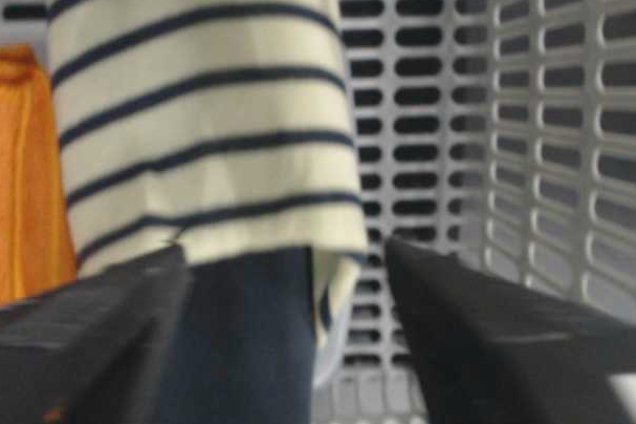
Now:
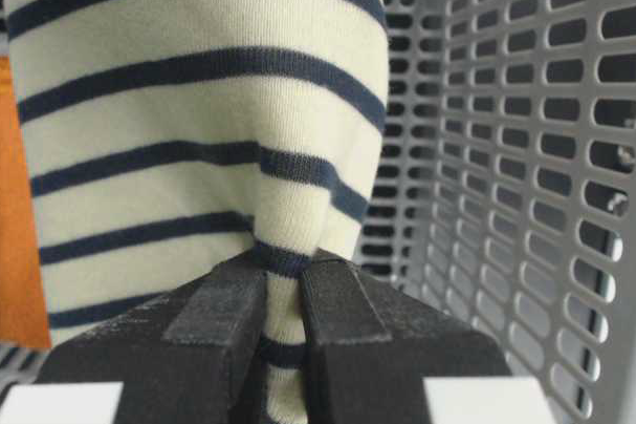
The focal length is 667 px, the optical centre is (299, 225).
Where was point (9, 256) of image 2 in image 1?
out of view
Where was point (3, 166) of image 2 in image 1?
out of view
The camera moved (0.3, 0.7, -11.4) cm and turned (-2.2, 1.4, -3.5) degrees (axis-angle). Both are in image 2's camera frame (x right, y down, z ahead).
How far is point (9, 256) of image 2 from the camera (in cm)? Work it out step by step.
In image 1: out of view, so can't triangulate
Estimated depth ≈ 34.5 cm
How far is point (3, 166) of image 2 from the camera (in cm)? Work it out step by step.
In image 1: out of view, so can't triangulate
Estimated depth ≈ 33.2 cm
